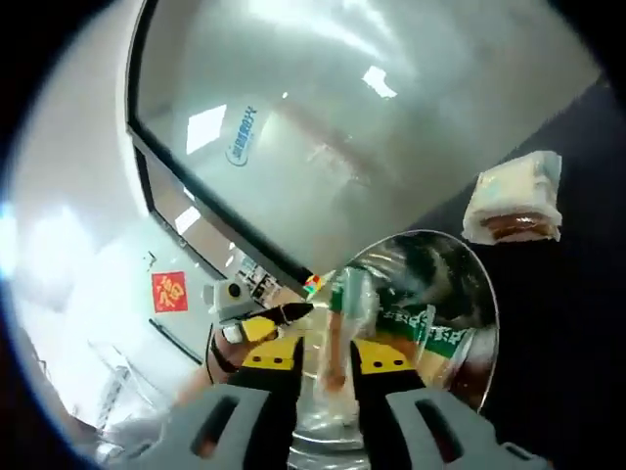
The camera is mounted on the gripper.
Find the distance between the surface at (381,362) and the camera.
Approx. 0.076 meters.
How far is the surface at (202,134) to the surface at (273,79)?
Approx. 0.390 meters.
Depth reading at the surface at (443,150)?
Approx. 0.359 meters.
